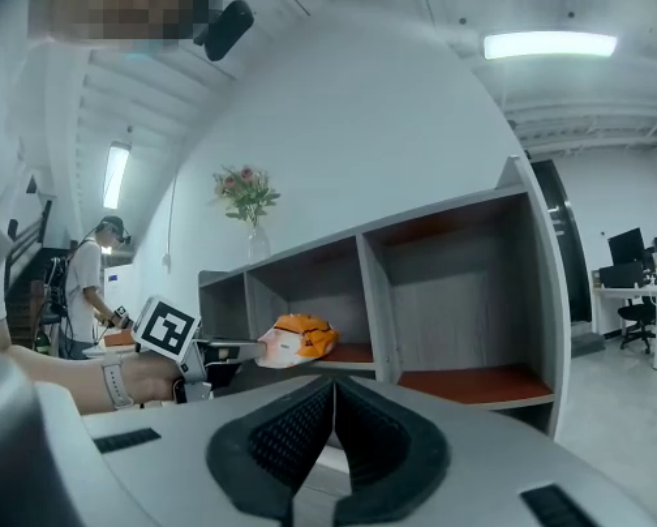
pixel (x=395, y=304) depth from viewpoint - 38.6 cm
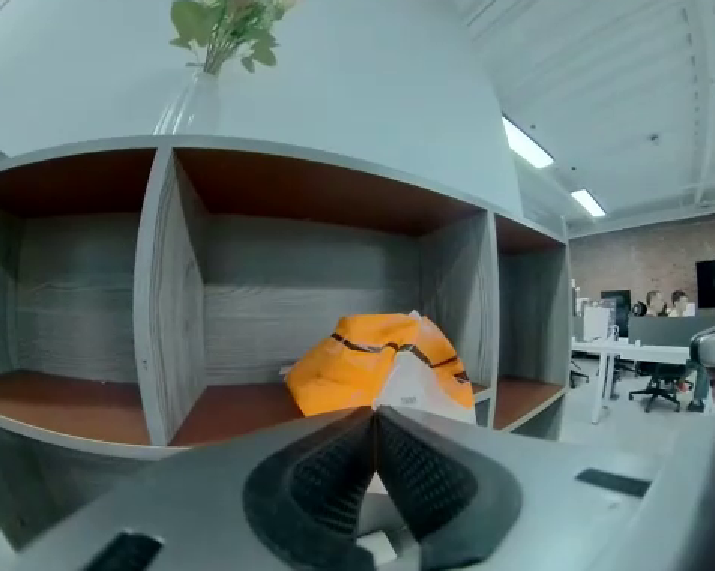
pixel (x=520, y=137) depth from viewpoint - 134.7 cm
